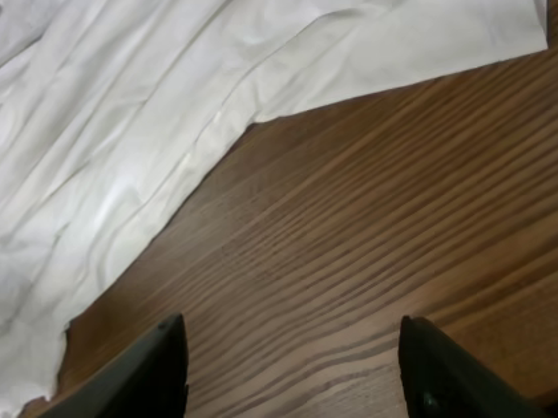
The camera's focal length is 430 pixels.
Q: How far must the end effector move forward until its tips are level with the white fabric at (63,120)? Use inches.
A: About 9.5 inches along the axis.
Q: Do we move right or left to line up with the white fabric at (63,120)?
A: The answer is left.
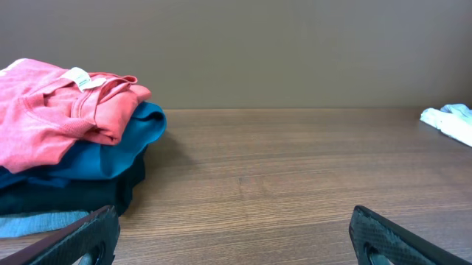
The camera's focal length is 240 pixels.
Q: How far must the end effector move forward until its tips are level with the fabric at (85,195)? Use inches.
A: About 5.2 inches along the axis.
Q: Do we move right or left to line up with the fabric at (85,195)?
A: The answer is left.
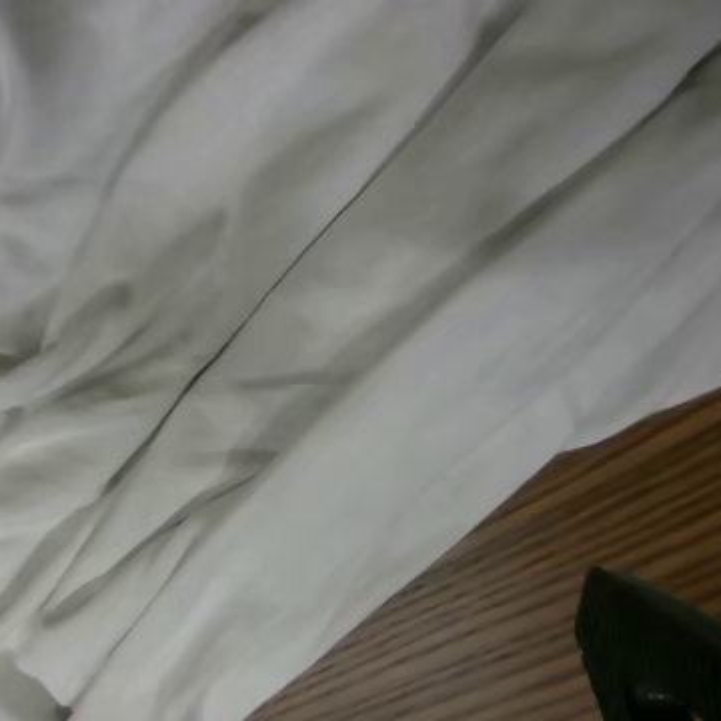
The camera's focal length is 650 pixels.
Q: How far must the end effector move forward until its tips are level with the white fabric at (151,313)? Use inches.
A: About 4.7 inches along the axis.
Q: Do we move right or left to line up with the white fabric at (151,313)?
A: The answer is left.
